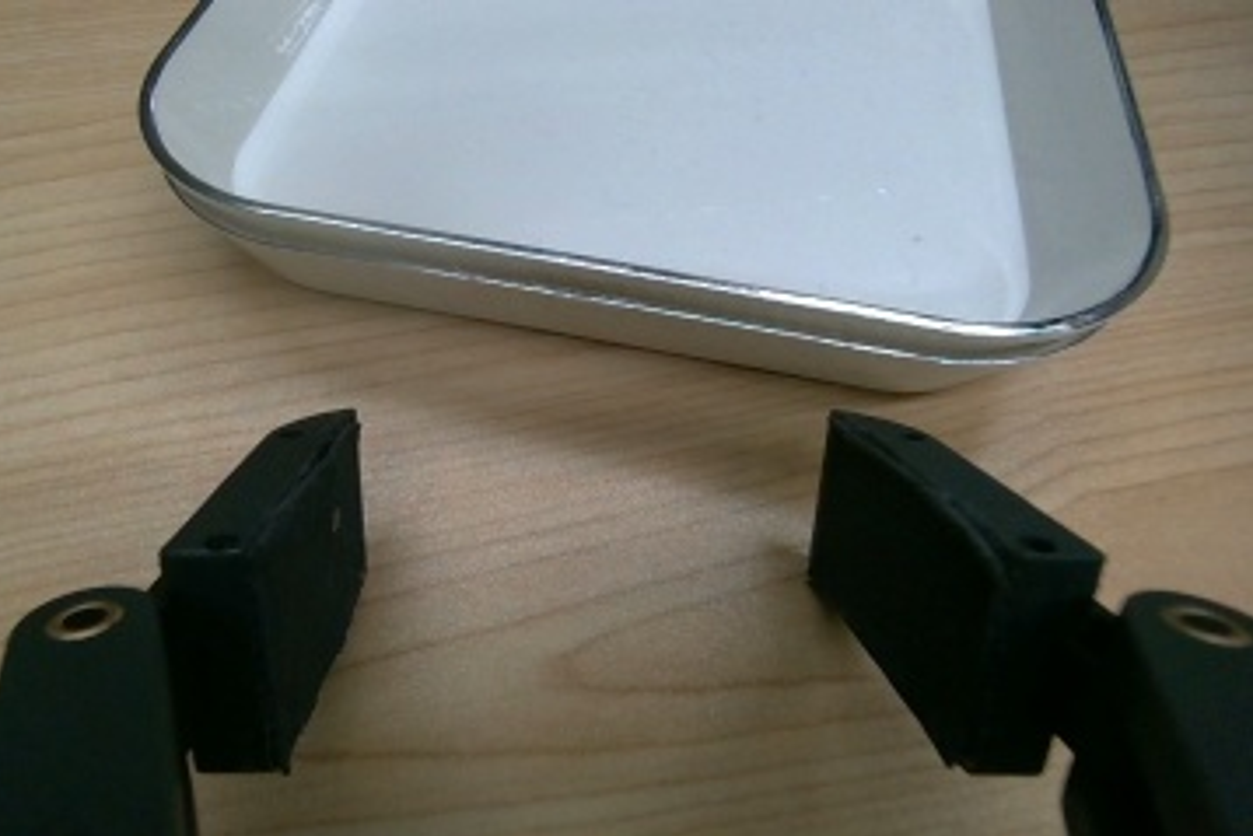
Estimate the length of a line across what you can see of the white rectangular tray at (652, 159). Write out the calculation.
True size ~ 14.4 cm
Edges: (180, 195), (1160, 195)
Size in pixels = 1160 - 180 = 980 px
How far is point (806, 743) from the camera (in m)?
0.102
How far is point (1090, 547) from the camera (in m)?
0.065
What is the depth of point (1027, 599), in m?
0.064
